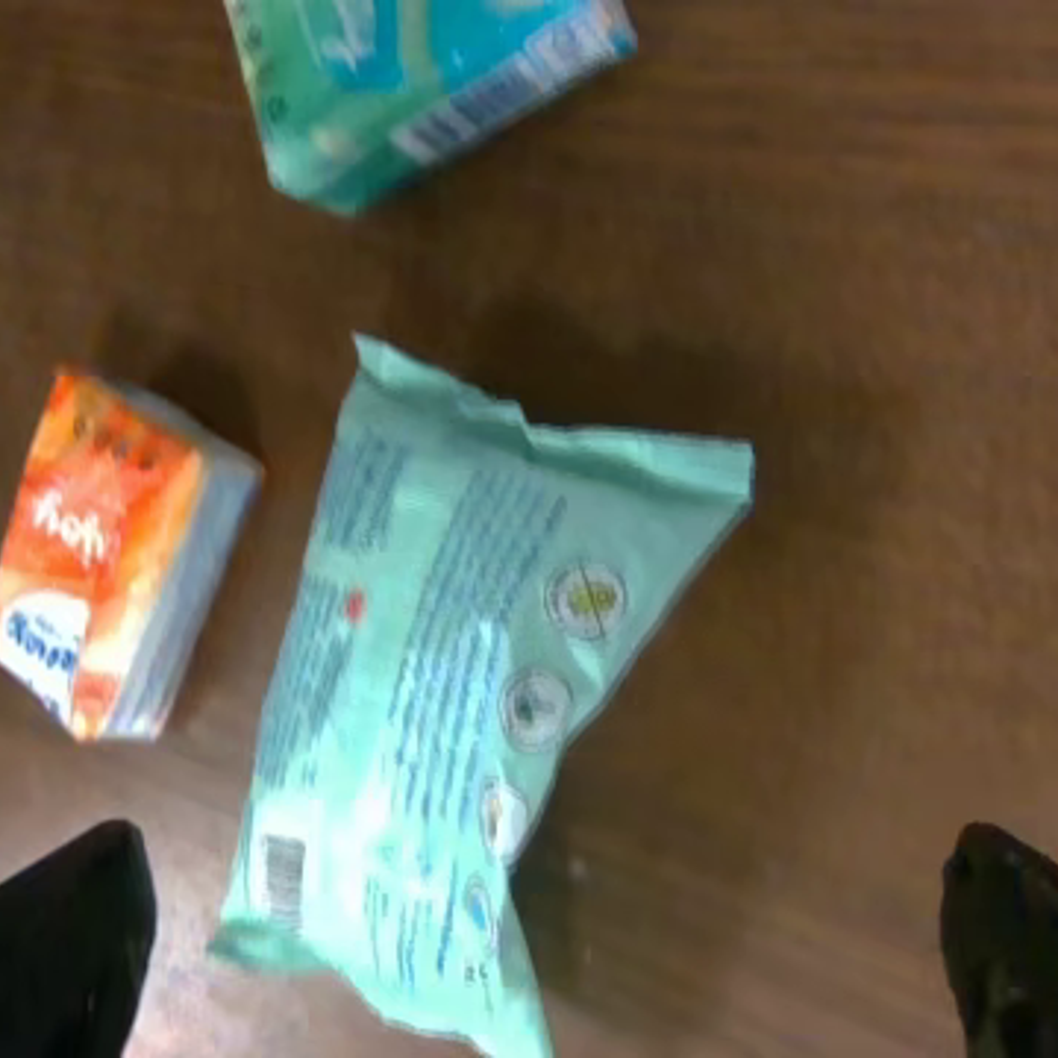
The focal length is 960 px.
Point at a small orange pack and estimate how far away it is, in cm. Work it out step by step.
Location: (136, 498)
Edges: (49, 707), (167, 406)
Size in the image = sqrt((167 - 49)^2 + (707 - 406)^2) = 323 px
Actual size ≈ 7.8 cm
Distance from the camera = focal length * actual size / size in the image = 960 * 7.8 / 323 = 23.2 cm
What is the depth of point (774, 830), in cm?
17.3
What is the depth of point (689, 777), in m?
0.181
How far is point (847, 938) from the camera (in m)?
0.167
